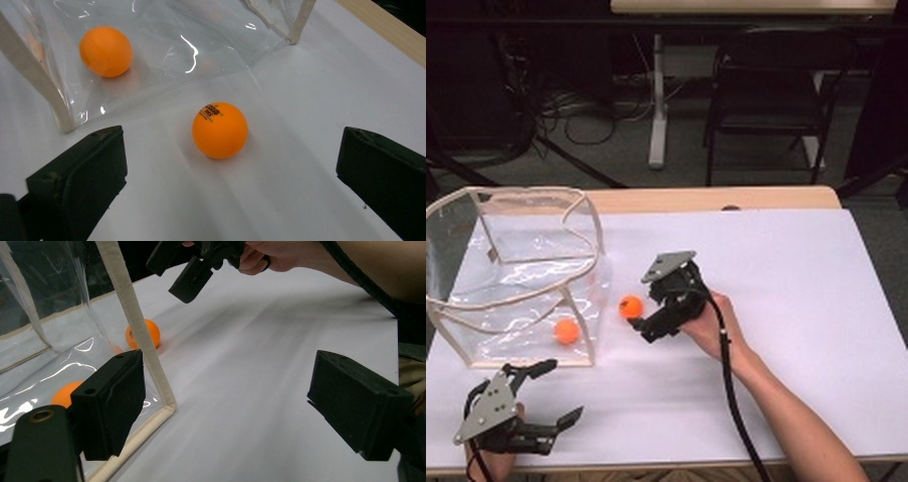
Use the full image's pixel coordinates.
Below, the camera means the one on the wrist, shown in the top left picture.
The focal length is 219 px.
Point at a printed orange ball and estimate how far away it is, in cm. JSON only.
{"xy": [219, 130], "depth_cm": 14.0}
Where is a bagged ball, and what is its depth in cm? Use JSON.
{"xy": [105, 50], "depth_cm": 16.7}
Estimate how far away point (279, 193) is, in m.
0.16
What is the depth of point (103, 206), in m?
0.07
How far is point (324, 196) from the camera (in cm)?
15.9
